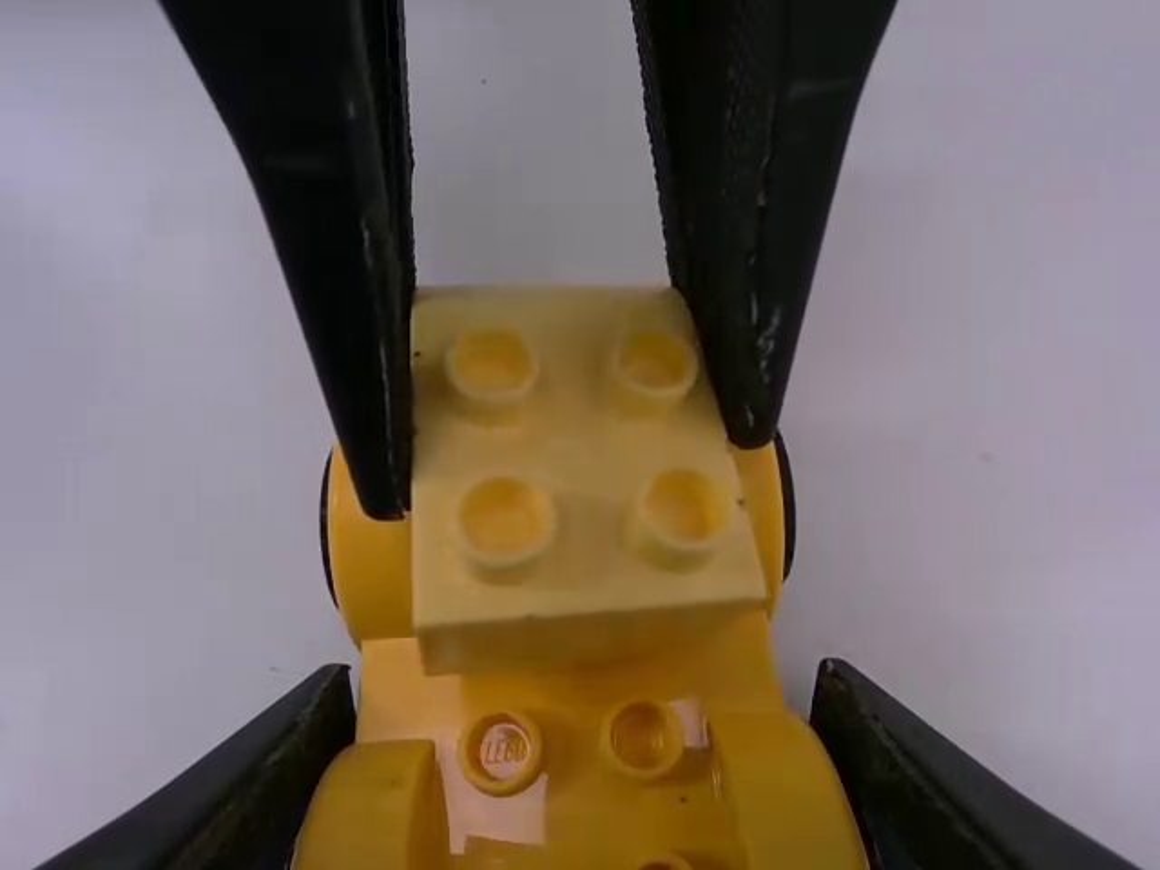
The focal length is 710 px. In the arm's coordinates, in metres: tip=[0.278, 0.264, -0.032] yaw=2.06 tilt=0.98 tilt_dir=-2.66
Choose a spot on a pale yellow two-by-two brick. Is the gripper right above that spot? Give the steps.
Pale yellow two-by-two brick: pixel (575, 437)
Spot straight below the gripper: (587, 704)
Gap right in the picture ≈ -0.001 m
Gap up in the picture ≈ 0.021 m
Picture right, in the arm's axes = (cos(yaw), sin(yaw)) = (cos(2.06), sin(2.06)) = (-0.470, 0.883)
Picture up, in the arm's axes = (-sin(yaw), cos(yaw)) = (-0.883, -0.470)
Move = gap right * picture right + gap up * picture up = -0.001 * (-0.470, 0.883) + 0.021 * (-0.883, -0.470) = (-0.018, -0.011) m
New position = tip + move = (0.278, 0.264) + (-0.018, -0.011) = (0.260, 0.253) m
Distance to move = sqrt((-0.018)^2 + (-0.011)^2) = 0.021 m
Lined up (within 0.02 m)? 0.021 >= 0.02, so no
